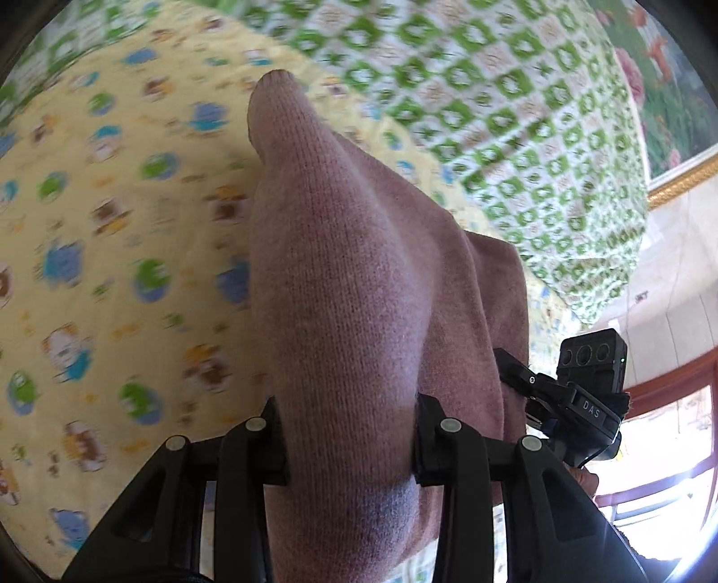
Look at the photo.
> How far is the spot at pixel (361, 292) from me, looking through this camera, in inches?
around 3.4 inches
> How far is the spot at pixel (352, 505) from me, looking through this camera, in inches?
around 2.6 inches
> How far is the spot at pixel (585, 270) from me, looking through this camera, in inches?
around 20.1 inches
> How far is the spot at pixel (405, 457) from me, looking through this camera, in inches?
around 3.0 inches
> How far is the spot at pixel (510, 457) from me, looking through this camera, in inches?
around 2.7 inches
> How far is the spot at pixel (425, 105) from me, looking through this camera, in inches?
around 11.0 inches
